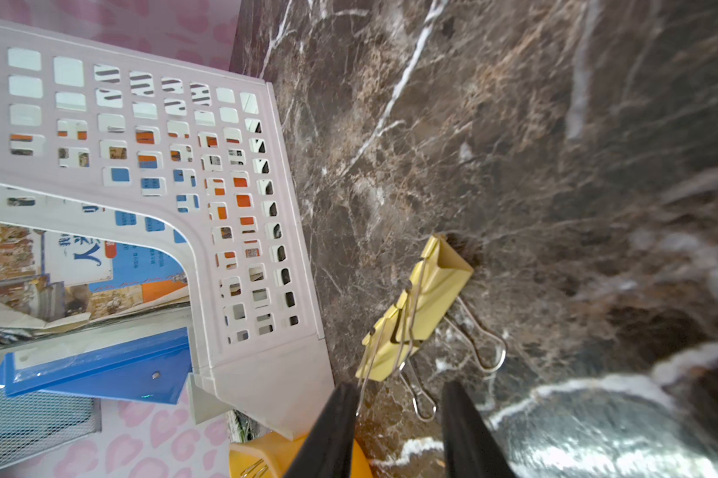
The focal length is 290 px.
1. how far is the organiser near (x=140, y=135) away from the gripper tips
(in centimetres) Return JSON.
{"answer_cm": 27.5}
